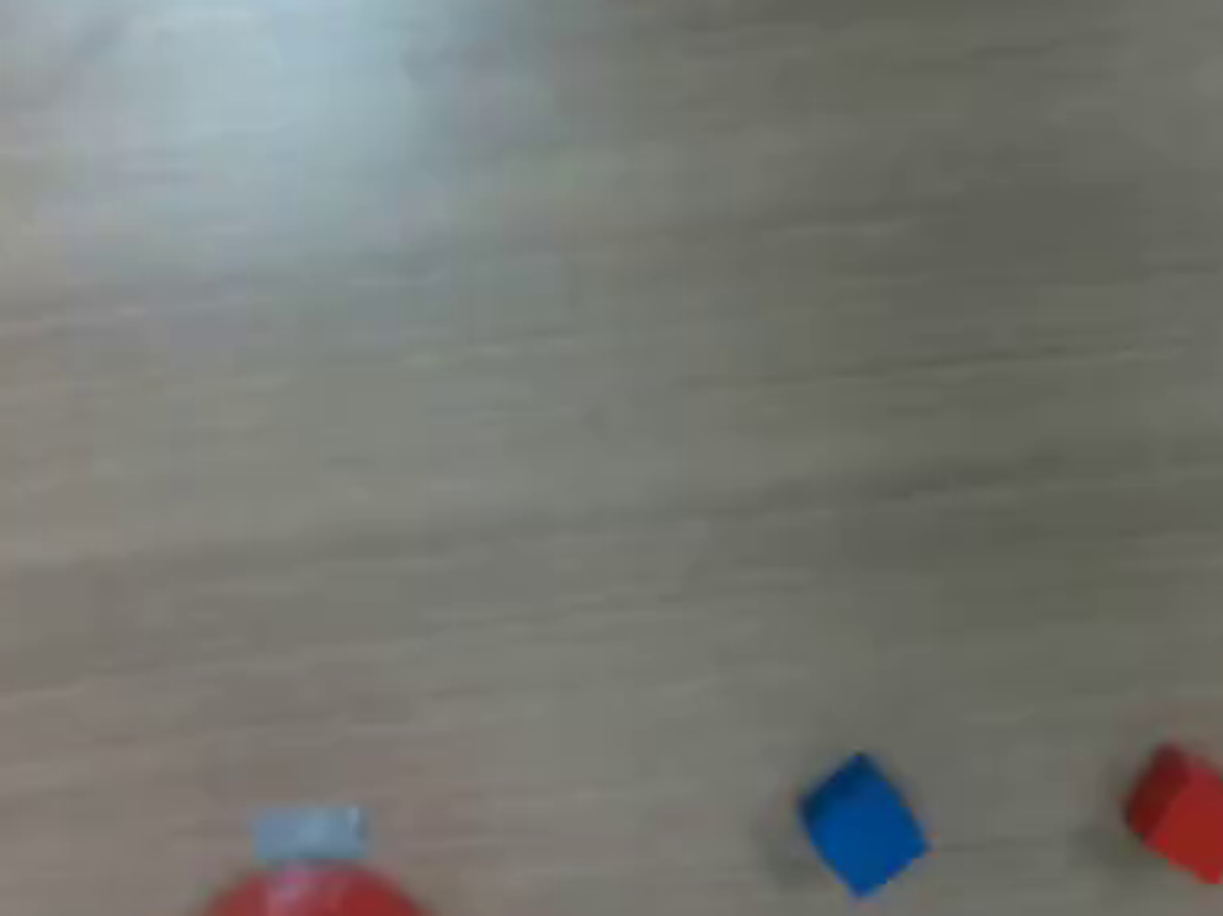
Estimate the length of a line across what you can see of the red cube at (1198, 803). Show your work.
Real size ≈ 2.8 cm
Opposite edges: (1163, 856), (1218, 774)
Size in pixels = sqrt((1218 - 1163)^2 + (856 - 774)^2) = 99 px
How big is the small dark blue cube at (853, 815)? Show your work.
Real size ≈ 3.2 cm
Opposite edges: (826, 782), (899, 871)
Size in pixels = sqrt((899 - 826)^2 + (871 - 782)^2) = 115 px
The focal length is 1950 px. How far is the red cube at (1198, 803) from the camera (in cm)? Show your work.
Depth = focal length * real size / size in pixels = 1950 * 2.8 / 99 = 55.2 cm
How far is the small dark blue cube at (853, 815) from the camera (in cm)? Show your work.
Depth = focal length * real size / size in pixels = 1950 * 3.2 / 115 = 54.3 cm
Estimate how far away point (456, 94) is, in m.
0.54
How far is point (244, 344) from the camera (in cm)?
55.1
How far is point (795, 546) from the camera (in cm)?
56.4
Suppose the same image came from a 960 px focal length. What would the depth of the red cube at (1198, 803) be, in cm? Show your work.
Depth = focal length * real size / size in pixels = 960 * 2.8 / 99 = 27.2 cm
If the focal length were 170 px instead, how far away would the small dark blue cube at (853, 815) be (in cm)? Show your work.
Depth = focal length * real size / size in pixels = 170 * 3.2 / 115 = 4.7 cm
